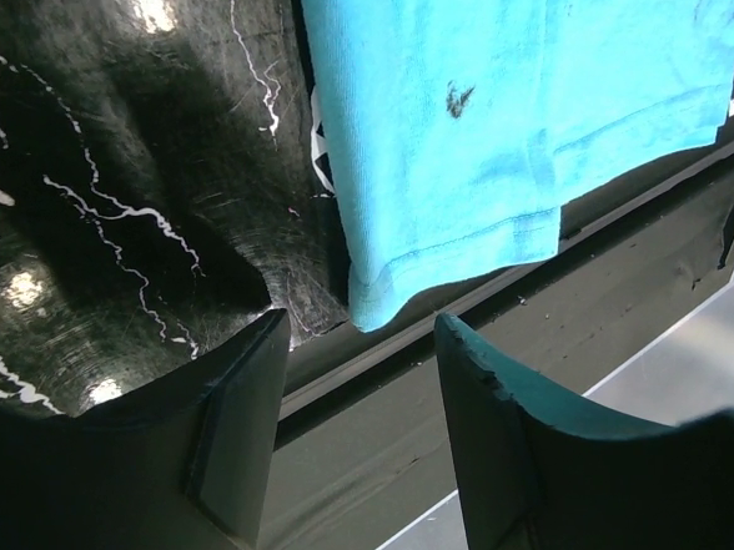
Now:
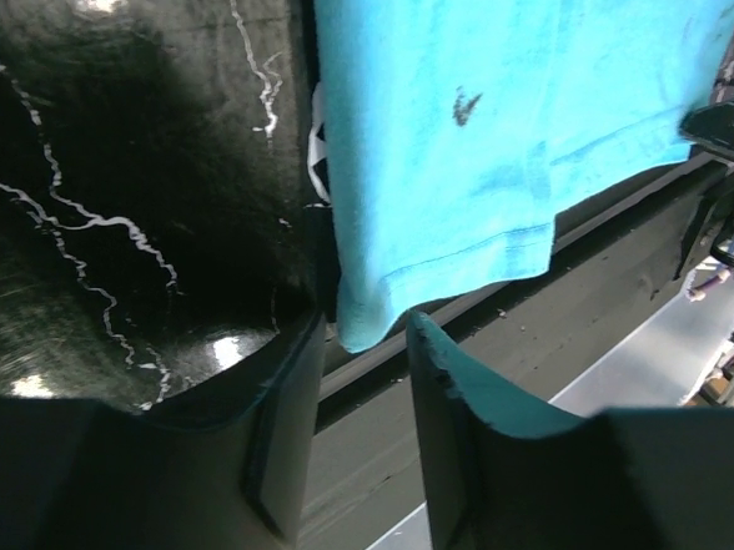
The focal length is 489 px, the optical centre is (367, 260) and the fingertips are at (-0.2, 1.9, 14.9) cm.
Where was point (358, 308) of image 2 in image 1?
[364, 289]
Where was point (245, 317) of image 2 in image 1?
[264, 298]
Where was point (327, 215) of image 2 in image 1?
[333, 204]
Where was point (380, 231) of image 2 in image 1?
[380, 217]
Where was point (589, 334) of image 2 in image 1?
[624, 324]
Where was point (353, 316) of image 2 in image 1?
[360, 296]
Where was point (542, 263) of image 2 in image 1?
[551, 247]
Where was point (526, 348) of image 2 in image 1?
[552, 337]
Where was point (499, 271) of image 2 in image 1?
[508, 255]
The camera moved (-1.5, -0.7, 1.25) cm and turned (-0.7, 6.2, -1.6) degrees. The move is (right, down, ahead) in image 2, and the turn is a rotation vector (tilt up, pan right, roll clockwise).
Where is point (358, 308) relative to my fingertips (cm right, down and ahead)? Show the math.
In image 1: (364, 289)
Lens distortion: small
Without the rotation = (364, 289) rotated by (0.7, -6.2, 1.6) degrees = (310, 282)
Shift in x = 310 - 358 = -48 px
Pixels from centre = 310 - 367 = -57 px
Depth = (focal length * move right - pixels from centre * move ahead) / shift = (489 * (-1.5) - (-57) * 1.25) / (-48) = (-733.5 - (-71.25)) / (-48) = -662.25 / (-48) = 13.8 cm
Right of the camera = (x - centre x) * depth / focal length = (358 - 367) * 13.8 / 489 = -0.3 cm
Down from the camera = (y - centre y) * depth / focal length = (308 - 260) * 13.8 / 489 = 1.4 cm
Offset = (right, down, depth) - fingertips = (-0.3, 1.4, 13.8) - (-0.2, 1.9, 14.9) = (-0.1, -0.5, -1.1) cm
Between the fingers? maybe
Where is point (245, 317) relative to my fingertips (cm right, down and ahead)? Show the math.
In image 1: (264, 298)
Lens distortion: small
Without the rotation = (264, 298) rotated by (0.7, -6.2, 1.6) degrees = (206, 289)
Shift in x = 206 - 245 = -39 px
Pixels from centre = 206 - 367 = -161 px
Depth = (focal length * move right - pixels from centre * move ahead) / shift = (489 * (-1.5) - (-161) * 1.25) / (-39) = (-733.5 - (-201.25)) / (-39) = -532.25 / (-39) = 13.6 cm
Right of the camera = (x - centre x) * depth / focal length = (245 - 367) * 13.6 / 489 = -3.4 cm
Down from the camera = (y - centre y) * depth / focal length = (317 - 260) * 13.6 / 489 = 1.6 cm
Offset = (right, down, depth) - fingertips = (-3.4, 1.6, 13.6) - (-0.2, 1.9, 14.9) = (-3.2, -0.3, -1.3) cm
Between the fingers? maybe
